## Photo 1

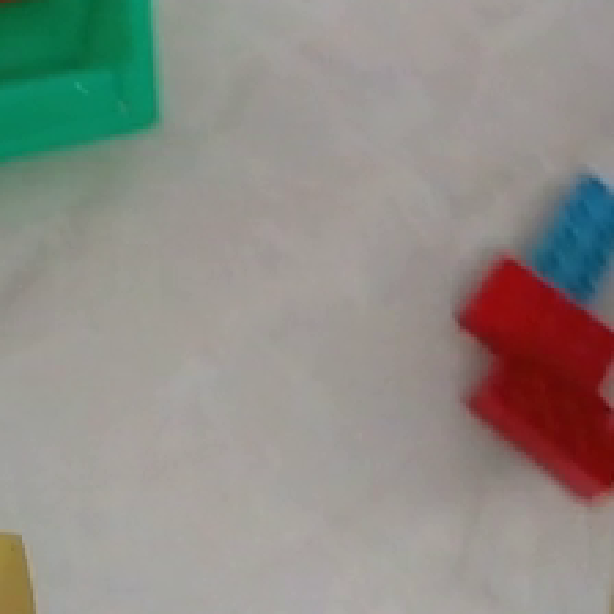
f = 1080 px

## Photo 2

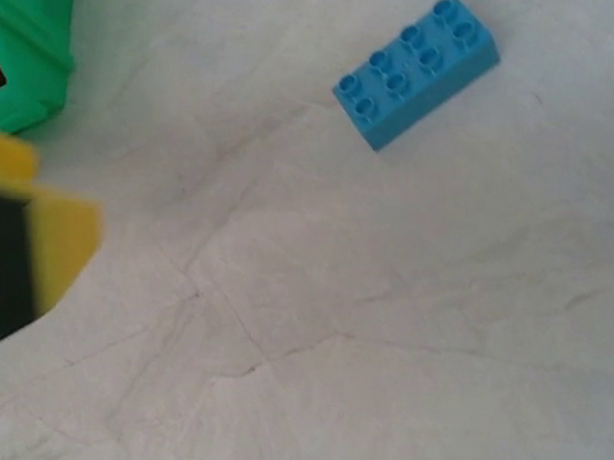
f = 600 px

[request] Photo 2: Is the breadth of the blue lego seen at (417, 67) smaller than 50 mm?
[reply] yep
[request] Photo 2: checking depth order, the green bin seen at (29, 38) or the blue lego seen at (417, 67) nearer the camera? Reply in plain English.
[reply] That would be the blue lego.
